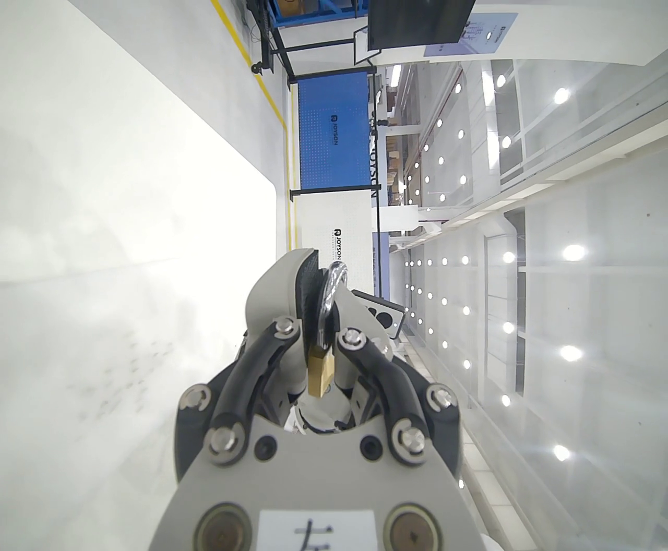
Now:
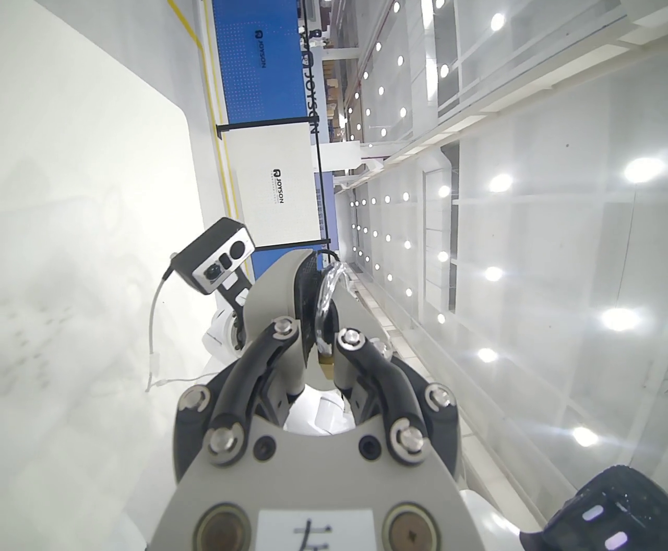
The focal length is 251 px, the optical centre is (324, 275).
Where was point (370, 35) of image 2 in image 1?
[431, 113]
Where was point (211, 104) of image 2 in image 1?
[288, 173]
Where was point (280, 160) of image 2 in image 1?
[341, 221]
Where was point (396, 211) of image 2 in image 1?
[454, 274]
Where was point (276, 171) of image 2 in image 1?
[337, 230]
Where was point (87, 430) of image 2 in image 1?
[153, 463]
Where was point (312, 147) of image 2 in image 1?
[372, 210]
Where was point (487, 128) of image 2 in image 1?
[556, 195]
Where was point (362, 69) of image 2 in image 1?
[423, 142]
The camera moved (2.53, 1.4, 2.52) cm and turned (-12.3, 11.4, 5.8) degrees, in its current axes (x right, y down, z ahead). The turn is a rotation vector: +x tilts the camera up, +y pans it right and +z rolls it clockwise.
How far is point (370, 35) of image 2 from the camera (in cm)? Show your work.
Same point in image 1: (431, 113)
Lens distortion: too large to triangulate
Estimated depth ≈ 604.8 cm
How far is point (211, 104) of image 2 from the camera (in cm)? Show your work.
Same point in image 1: (288, 173)
Lens distortion: too large to triangulate
Estimated depth ≈ 274.3 cm
